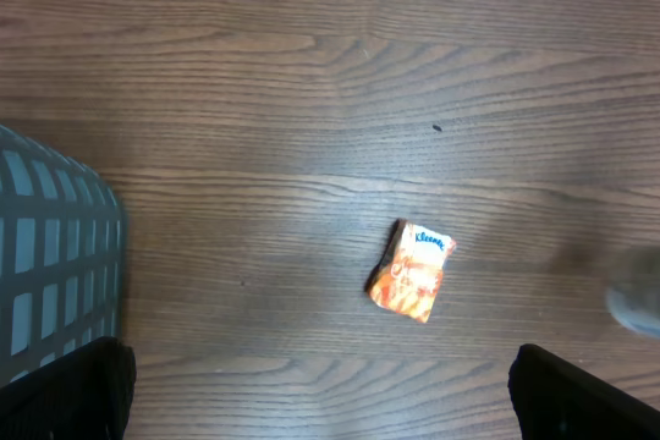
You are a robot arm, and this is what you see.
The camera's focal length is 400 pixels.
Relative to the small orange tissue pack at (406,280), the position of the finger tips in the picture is lower.
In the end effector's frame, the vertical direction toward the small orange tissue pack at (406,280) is down.
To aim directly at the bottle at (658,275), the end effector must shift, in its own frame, down.
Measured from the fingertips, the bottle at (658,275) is 29.6 cm away.
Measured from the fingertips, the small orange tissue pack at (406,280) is 24.1 cm away.
